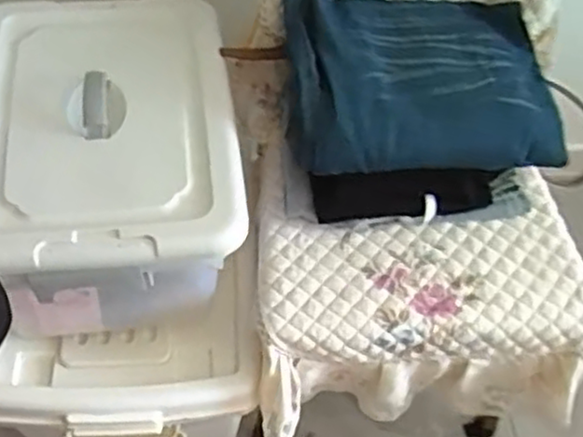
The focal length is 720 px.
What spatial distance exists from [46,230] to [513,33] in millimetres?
617

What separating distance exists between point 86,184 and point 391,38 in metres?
0.40

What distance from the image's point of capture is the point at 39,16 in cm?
93.4

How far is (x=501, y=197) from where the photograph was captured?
0.94m

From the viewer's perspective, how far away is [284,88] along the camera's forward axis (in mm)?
992

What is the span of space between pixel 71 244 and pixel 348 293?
0.34 m

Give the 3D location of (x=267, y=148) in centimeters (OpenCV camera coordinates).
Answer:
(-3.7, -9.8, 103.4)

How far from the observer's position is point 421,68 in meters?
0.89

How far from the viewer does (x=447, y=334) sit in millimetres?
856

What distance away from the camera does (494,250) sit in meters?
0.92

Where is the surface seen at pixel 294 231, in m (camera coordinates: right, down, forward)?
(0.001, 0.018, 0.915)

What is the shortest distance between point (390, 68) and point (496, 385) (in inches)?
17.01

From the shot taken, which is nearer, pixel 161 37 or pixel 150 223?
pixel 150 223

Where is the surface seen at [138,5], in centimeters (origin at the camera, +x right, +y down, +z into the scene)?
(-20.5, -28.0, 96.0)

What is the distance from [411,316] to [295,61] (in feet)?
1.09

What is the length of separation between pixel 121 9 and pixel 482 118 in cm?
47.5

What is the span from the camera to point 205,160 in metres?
0.81

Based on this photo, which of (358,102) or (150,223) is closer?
(150,223)

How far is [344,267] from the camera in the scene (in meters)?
0.89

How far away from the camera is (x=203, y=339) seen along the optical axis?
36.90 inches
